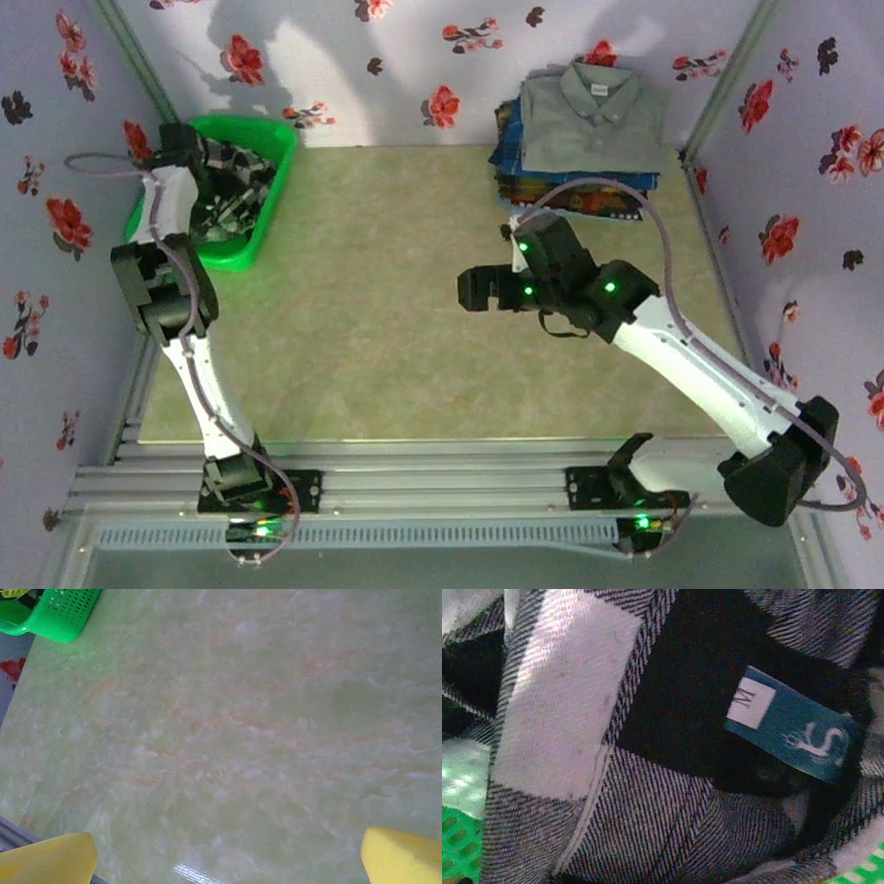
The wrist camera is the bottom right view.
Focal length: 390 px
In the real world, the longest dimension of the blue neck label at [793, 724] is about 3 centimetres.
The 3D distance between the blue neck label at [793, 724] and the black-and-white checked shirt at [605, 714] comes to 4 centimetres.
